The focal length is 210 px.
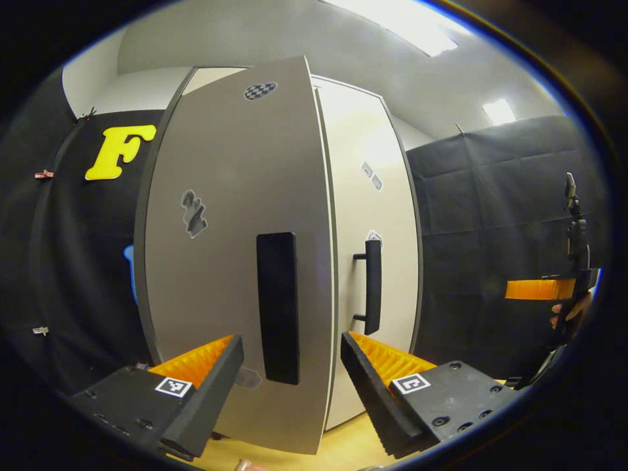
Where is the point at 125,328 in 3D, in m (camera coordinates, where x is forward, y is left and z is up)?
(0.434, 0.645, -0.376)

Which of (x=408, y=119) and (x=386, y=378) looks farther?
(x=408, y=119)

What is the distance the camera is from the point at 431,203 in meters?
1.121

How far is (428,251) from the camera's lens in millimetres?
1123

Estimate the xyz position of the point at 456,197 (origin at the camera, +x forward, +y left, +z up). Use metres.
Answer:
(0.980, -0.827, 0.248)

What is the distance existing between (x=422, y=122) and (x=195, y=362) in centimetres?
301.2

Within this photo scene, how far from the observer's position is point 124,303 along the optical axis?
0.456 metres

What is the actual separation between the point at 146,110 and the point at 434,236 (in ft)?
5.460

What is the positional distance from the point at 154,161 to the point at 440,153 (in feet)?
4.564

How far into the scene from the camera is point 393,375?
0.078 metres

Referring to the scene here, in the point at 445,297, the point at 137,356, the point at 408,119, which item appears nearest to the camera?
the point at 137,356

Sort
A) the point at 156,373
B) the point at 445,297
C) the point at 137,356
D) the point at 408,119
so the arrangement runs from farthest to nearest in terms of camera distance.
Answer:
1. the point at 408,119
2. the point at 445,297
3. the point at 137,356
4. the point at 156,373

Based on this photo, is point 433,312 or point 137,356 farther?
point 433,312

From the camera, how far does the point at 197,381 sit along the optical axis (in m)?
0.066

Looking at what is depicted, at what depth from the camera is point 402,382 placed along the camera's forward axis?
64mm

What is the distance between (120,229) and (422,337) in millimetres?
1613

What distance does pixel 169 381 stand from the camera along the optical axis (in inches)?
2.10

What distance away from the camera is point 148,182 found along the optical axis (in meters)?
0.232

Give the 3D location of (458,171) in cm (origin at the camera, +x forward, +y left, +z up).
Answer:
(95.4, -85.8, 41.8)

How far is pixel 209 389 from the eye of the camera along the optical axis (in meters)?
0.062

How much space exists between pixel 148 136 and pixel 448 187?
153.2 centimetres

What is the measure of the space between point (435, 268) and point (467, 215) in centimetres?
39.4

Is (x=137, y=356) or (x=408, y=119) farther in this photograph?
(x=408, y=119)
